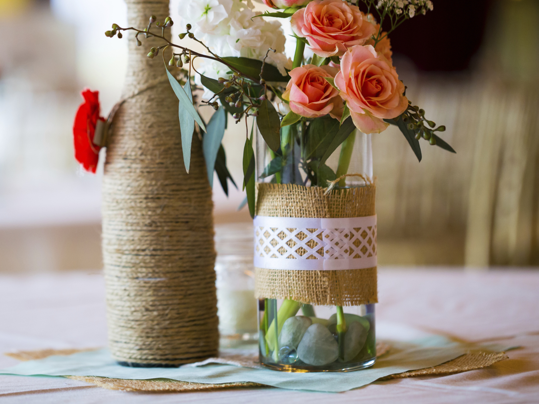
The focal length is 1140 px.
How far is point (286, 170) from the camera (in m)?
0.889
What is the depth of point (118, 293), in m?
0.941
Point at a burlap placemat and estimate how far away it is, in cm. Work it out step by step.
Location: (168, 383)
Edges: (5, 353), (504, 357)
Span in the image = sqrt((504 - 5)**2 + (357 - 353)**2) = 499 px
True span ~ 38.1 cm
Depth = focal length * true span / span in the image = 1140 * 38.1 / 499 = 87.0 cm
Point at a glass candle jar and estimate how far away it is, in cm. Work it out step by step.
Location: (235, 285)
Edges: (232, 224), (238, 346)
Span in the image = sqrt((238 - 232)**2 + (346 - 224)**2) = 122 px
True span ~ 11.2 cm
Depth = focal length * true span / span in the image = 1140 * 11.2 / 122 = 104.7 cm
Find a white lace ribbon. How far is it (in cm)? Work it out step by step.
Location: (315, 243)
Edges: (253, 243), (376, 243)
Span in the image = 376 - 253 = 123 px
True span ~ 9.3 cm
Depth = focal length * true span / span in the image = 1140 * 9.3 / 123 = 86.2 cm
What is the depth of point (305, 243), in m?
0.870
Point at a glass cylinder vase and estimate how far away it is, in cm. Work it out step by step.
Location: (314, 251)
Edges: (314, 120), (317, 371)
Span in the image = sqrt((317 - 314)**2 + (371 - 120)**2) = 251 px
True span ~ 19.2 cm
Depth = focal length * true span / span in the image = 1140 * 19.2 / 251 = 87.2 cm
